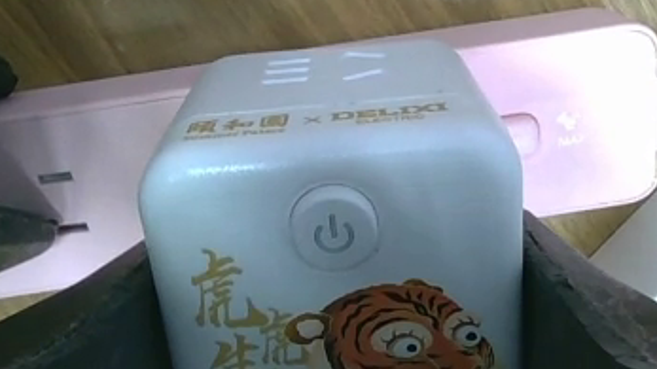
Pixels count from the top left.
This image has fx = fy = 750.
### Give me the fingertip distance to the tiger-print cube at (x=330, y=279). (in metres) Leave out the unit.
0.040

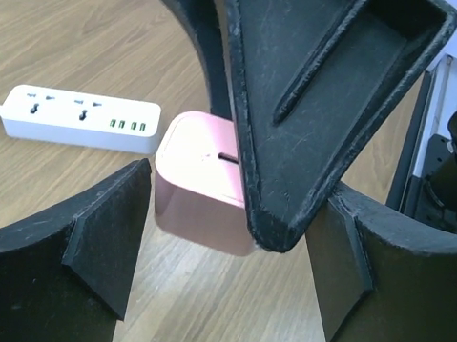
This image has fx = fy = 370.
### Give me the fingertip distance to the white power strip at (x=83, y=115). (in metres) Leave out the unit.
0.292

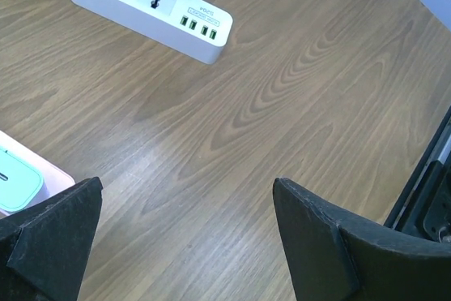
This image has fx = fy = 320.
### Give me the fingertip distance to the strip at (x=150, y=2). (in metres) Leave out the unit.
0.221

